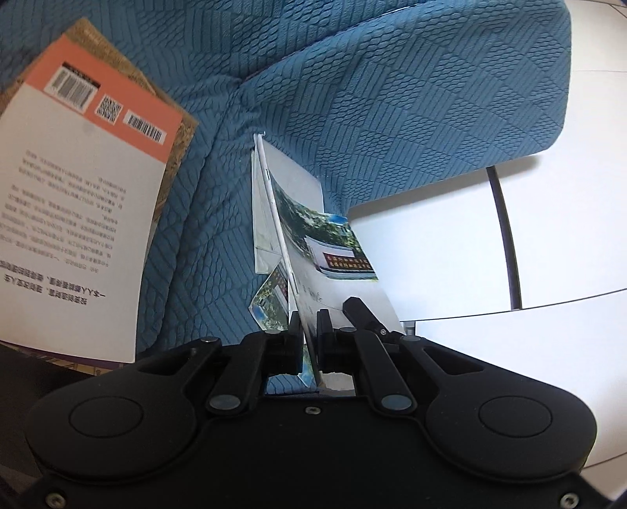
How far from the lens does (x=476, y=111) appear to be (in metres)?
0.388

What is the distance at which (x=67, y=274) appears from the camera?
5.07 inches

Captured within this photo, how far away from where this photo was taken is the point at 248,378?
0.227ft

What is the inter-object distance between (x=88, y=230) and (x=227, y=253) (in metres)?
0.174

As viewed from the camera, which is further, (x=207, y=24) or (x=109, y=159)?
(x=207, y=24)

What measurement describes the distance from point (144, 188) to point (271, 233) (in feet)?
0.685

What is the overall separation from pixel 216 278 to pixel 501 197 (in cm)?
61.3

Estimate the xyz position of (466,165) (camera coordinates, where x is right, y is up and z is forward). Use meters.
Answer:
(0.304, 0.160, 0.500)

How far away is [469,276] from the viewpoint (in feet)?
1.805

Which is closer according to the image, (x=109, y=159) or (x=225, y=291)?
(x=109, y=159)

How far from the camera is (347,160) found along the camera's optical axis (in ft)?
1.655

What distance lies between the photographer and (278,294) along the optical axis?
1.229 ft

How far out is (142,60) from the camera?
0.222m

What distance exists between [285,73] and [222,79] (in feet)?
0.278

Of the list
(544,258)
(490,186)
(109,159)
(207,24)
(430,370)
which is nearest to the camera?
(430,370)

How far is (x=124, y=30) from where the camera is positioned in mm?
195

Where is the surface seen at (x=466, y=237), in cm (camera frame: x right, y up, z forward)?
(34.2, 2.1, 57.7)

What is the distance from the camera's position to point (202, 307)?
0.267 meters

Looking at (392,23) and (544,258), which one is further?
(544,258)

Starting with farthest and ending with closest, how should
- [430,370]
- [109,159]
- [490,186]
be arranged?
1. [490,186]
2. [109,159]
3. [430,370]

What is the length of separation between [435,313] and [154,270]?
53.7cm

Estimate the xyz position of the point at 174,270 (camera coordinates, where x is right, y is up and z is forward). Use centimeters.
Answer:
(-12.4, -2.1, 24.5)

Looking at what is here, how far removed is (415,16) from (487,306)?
20.89 inches
